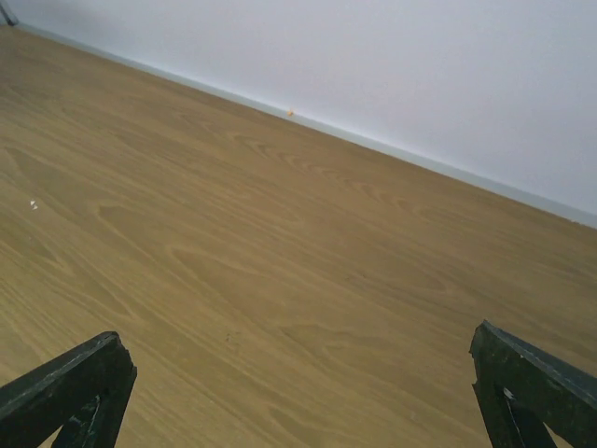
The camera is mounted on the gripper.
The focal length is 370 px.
Need the farther of point column 94, row 193 and point column 559, row 84 from the camera. point column 94, row 193
Need the farther of point column 163, row 77 and point column 176, row 416 from the camera. point column 163, row 77
Need the farther of point column 188, row 426 and point column 332, row 182 from the camera. point column 332, row 182
Please give distance of point column 188, row 426 from point column 176, row 416. Report lengths in m. Just the number. 0.012
